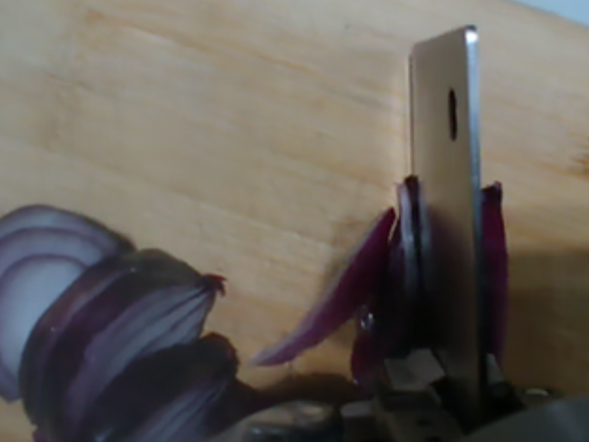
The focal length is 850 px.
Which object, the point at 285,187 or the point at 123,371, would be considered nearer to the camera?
the point at 123,371

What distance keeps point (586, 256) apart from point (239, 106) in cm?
10.4

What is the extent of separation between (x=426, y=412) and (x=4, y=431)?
15.2 cm

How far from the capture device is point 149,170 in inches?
9.24

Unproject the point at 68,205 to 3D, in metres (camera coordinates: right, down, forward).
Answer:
(-0.063, -0.004, 0.236)

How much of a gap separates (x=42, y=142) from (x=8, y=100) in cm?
1.4

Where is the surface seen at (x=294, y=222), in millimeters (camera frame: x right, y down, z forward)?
(0, 1, 236)

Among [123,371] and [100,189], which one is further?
[100,189]

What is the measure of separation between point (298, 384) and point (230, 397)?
2.0 cm

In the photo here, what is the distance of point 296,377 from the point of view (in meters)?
0.243

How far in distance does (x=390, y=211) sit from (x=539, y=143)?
45mm

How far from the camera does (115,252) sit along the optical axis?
0.727 feet

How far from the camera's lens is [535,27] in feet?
0.746

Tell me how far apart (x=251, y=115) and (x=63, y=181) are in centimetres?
5.5

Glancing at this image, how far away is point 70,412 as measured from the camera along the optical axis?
20.8 centimetres

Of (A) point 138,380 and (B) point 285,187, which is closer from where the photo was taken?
(A) point 138,380

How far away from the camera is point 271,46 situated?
0.229 meters

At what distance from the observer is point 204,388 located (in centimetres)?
22.5

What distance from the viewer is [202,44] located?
0.752 ft

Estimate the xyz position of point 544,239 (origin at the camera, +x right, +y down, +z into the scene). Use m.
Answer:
(0.069, 0.005, 0.235)

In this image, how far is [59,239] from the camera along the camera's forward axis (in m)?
0.221
